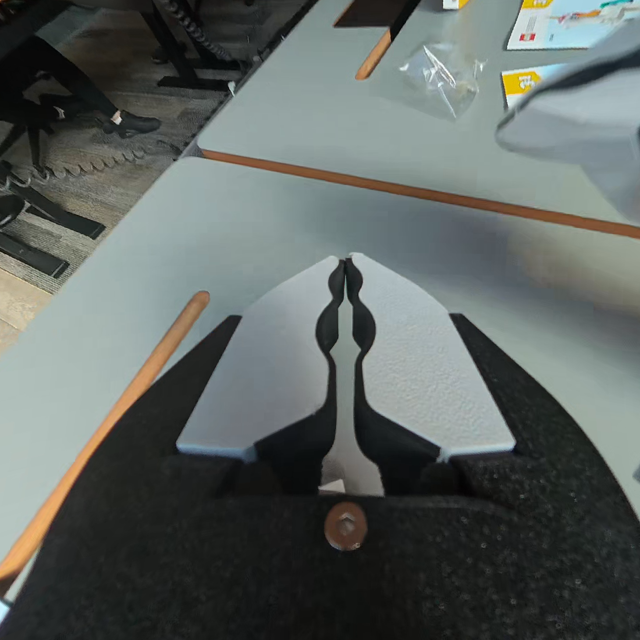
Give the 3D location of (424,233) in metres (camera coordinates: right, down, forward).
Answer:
(0.090, -0.074, 0.285)

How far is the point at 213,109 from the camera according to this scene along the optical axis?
1805 millimetres

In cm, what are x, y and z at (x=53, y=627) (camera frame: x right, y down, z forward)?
(-3.0, 3.5, 4.7)

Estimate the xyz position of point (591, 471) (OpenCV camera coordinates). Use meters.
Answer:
(0.046, 0.025, 0.059)

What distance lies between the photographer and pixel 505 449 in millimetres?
64

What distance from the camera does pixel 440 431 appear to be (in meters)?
0.067

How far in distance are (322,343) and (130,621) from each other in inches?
2.19

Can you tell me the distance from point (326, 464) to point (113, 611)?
19.9 centimetres

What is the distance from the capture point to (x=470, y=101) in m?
0.330

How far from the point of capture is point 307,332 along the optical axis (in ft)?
0.297

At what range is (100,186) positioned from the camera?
5.864 ft

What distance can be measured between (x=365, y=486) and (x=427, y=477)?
180 mm

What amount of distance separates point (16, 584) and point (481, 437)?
13.20 inches

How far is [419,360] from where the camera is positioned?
8.1cm

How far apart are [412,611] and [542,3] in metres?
0.579

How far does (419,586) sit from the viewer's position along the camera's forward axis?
0.047 metres

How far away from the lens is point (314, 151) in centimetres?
36.9
